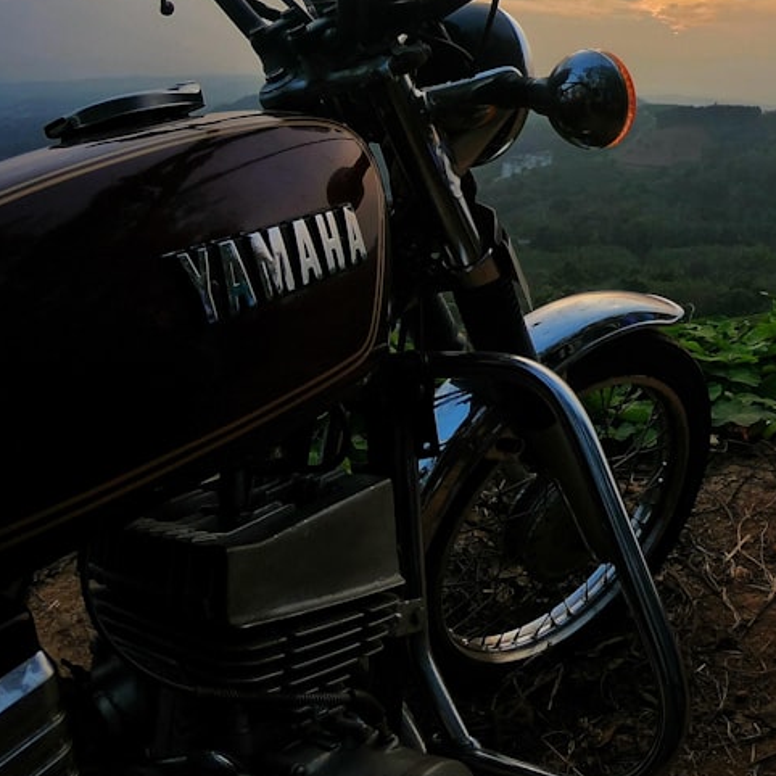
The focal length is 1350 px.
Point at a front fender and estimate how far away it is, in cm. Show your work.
Location: (562, 342)
Opposite edges: (424, 464), (659, 297)
Size in the image = sqrt((659 - 424)^2 + (464 - 297)^2) = 288 px
True size: about 32.0 cm
Distance from the camera = focal length * true size / size in the image = 1350 * 32.0 / 288 = 150.0 cm
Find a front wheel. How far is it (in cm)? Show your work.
Location: (533, 525)
Opposite edges: (440, 657), (694, 361)
Size in the image = sqrt((694 - 440)^2 + (657 - 361)^2) = 390 px
True size: about 47.4 cm
Distance from the camera = focal length * true size / size in the image = 1350 * 47.4 / 390 = 164.1 cm
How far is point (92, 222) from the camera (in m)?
0.940
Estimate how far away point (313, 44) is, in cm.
120.7
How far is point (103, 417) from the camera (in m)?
0.925
